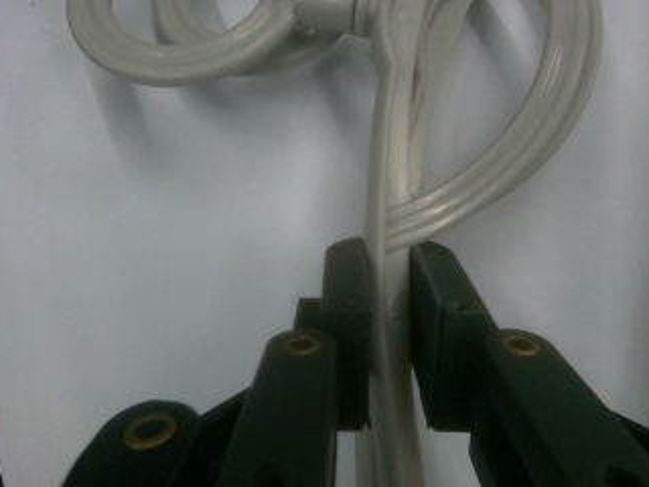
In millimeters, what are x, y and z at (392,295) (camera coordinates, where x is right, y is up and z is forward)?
(14, -10, 89)

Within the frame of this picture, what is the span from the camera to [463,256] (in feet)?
0.421

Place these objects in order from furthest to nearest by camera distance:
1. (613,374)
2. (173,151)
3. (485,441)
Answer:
(173,151) → (613,374) → (485,441)

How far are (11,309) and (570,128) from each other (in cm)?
15.7

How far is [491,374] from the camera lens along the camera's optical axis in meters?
0.061

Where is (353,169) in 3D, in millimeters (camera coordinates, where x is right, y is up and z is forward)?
(9, 23, 137)

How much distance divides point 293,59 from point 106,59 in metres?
0.049

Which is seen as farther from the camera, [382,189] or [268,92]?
[268,92]

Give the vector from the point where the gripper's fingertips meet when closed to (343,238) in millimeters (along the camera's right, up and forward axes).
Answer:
(-8, 8, 20)

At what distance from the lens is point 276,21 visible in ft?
0.329

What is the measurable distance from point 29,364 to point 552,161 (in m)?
0.166

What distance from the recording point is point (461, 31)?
145 millimetres

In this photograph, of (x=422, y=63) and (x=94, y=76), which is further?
(x=94, y=76)

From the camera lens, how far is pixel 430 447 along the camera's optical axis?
0.105 metres

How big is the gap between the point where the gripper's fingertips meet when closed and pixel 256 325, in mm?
41

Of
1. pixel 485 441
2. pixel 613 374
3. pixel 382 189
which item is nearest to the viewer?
pixel 485 441

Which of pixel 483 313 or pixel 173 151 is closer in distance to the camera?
pixel 483 313

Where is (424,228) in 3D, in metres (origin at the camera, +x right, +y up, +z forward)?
(0.021, 0.003, 0.090)

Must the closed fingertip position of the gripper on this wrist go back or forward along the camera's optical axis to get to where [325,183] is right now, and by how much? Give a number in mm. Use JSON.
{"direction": "forward", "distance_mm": 25}

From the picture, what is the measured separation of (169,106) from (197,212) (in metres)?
0.038

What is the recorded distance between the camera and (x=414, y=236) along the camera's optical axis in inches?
3.57

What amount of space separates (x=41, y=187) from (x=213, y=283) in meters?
0.065

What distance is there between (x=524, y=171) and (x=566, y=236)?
0.051m

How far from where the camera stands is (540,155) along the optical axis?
0.089 metres

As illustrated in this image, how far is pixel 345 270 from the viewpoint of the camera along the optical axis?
0.083 metres

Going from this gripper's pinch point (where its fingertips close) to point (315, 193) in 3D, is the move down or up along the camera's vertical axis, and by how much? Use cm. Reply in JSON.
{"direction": "up", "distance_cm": 2.2}

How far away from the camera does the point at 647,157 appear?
0.131 metres
